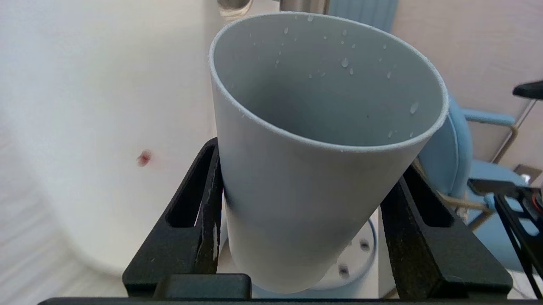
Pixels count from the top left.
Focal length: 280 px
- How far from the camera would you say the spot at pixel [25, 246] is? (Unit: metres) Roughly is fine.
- around 0.28 metres
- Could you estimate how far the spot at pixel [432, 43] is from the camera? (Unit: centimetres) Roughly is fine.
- around 103 centimetres
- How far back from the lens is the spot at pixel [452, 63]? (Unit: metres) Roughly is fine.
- around 1.05 metres
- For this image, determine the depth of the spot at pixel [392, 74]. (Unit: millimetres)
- around 105 millimetres
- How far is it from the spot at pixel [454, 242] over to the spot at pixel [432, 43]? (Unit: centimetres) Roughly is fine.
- around 118 centimetres
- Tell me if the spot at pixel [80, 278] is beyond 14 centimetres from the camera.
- yes
